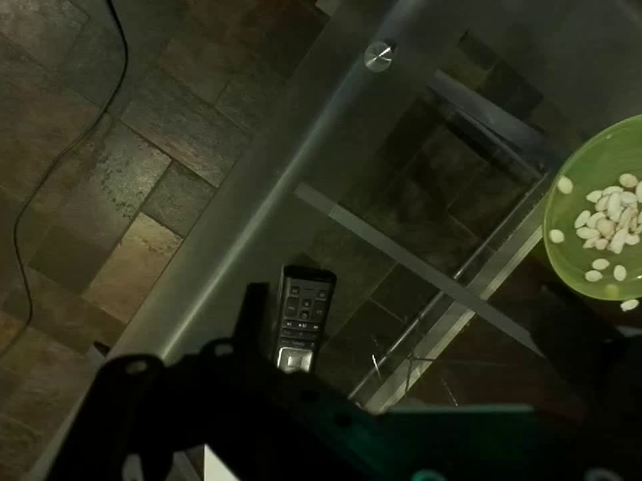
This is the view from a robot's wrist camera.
What's the z-distance of the surface at (270, 215) from the camera?
=> 46.8cm
Tell me: the surface at (402, 449) or the surface at (59, 361), which is nearer the camera?
=> the surface at (402, 449)
Please tell me the depth of the surface at (623, 383) as seen from the camera.
=> 9.5cm
How far apart are the surface at (402, 449) and the surface at (270, 215) in real space, point to point?
=> 40.2cm
Say the depth of the surface at (360, 105).
=> 44.2cm
Can you tell me which is farther away, the surface at (511, 429) or the surface at (590, 174)?
=> the surface at (590, 174)
